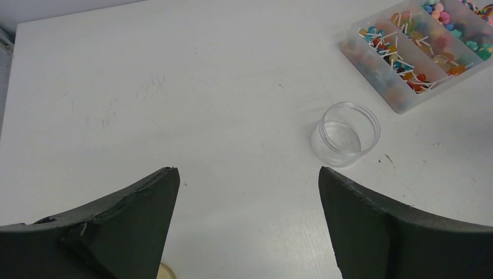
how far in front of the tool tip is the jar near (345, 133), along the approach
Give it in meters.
That'd be 0.193 m.
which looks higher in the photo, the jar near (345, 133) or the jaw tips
In the photo, the jar near (345, 133) appears higher than the jaw tips.
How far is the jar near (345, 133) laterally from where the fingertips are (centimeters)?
Approximately 15.7 cm right.
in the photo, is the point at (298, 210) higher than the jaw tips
No.
